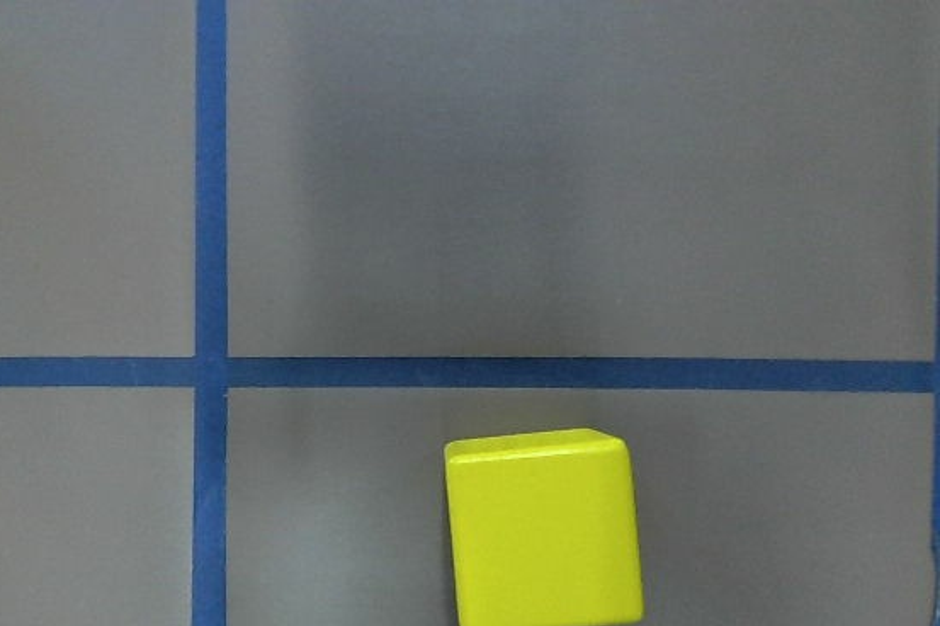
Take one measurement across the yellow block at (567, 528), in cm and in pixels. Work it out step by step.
True size ≈ 4.9 cm
Edge pixels: (453, 539), (634, 523)
Apparent size = √((634 - 453)² + (539 - 523)²) = 182 px
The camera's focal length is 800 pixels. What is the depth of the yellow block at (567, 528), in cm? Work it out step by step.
Distance = focal length · true size / apparent size = 800 · 4.9 / 182 = 21.5 cm
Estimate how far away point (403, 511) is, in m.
0.266
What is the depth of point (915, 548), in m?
0.260
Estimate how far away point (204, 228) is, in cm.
26.3
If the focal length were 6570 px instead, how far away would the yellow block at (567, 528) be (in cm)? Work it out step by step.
Distance = focal length · true size / apparent size = 6570 · 4.9 / 182 = 176.9 cm
